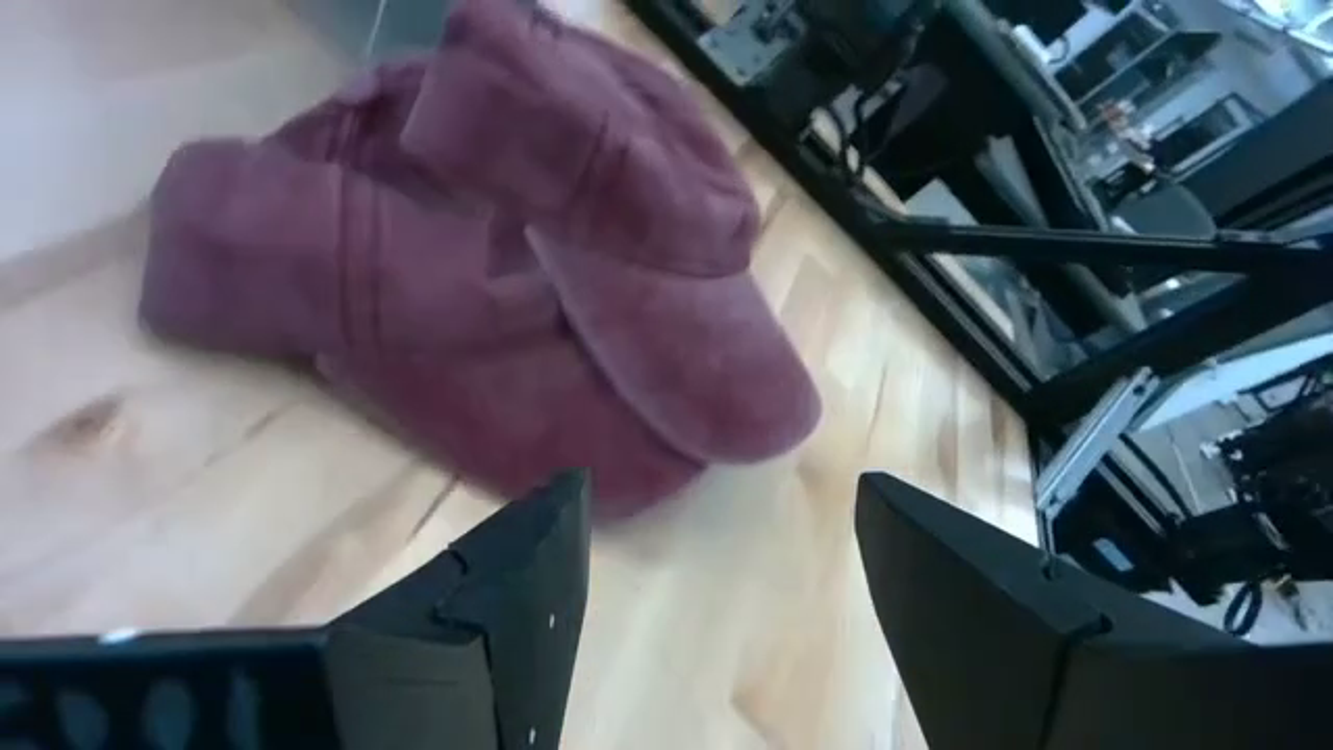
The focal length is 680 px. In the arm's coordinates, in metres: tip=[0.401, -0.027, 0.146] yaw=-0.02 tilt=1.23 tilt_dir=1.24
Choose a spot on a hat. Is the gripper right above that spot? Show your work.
Hat: pixel (473, 240)
Going straight down, the gripper lands at: (394, 707)
Error right in the picture ≈ -0.034 m, after correcting for the viewing angle (in raw pixels, the point is right of the landing spot)
Error up in the picture ≈ 0.121 m
Picture right, in the arm's axes = (cos(yaw), sin(yaw)) = (cos(-0.02), sin(-0.02)) = (1.000, -0.020)
Picture up, in the arm's axes = (-sin(yaw), cos(yaw)) = (0.020, 1.000)
Move = error right × picture right + error up × picture up = -0.034 × (1.000, -0.020) + 0.121 × (0.020, 1.000) = (-0.032, 0.122) m
Target = tip + move = (0.401, -0.027) + (-0.032, 0.122) = (0.369, 0.095) m
Distance to move = √((-0.032)² + 0.122²) = 0.126 m
Lined up (within 0.02 m)? 0.126 ≥ 0.02, so no
